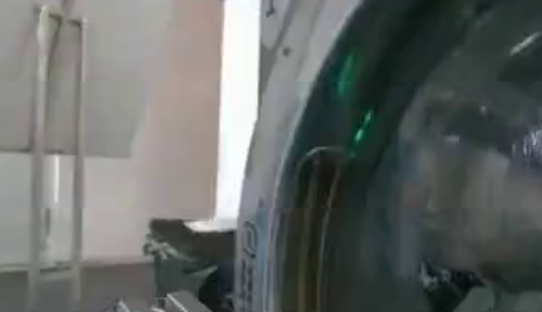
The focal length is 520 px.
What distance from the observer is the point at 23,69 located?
1.333m

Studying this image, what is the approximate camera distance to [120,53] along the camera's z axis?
1.546 meters

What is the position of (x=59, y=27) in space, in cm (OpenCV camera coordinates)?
(-55.1, -33.4, 137.8)

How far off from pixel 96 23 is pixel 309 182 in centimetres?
129.2

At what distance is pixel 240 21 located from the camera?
2.030 m

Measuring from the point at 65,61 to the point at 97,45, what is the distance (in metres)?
0.106

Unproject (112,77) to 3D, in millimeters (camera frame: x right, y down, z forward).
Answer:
(-467, -232, 1553)

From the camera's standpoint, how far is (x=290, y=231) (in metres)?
0.330

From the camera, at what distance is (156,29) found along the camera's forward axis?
162.2 centimetres

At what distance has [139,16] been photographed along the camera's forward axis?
1553 millimetres

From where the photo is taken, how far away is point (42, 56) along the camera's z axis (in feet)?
4.406

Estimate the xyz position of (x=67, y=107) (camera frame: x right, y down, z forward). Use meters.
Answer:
(-0.559, -0.134, 1.454)

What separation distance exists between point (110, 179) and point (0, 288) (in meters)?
0.846

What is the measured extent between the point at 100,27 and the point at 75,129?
29.3 centimetres

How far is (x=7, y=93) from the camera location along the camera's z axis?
132.0 cm

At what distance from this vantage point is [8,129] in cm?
135.4
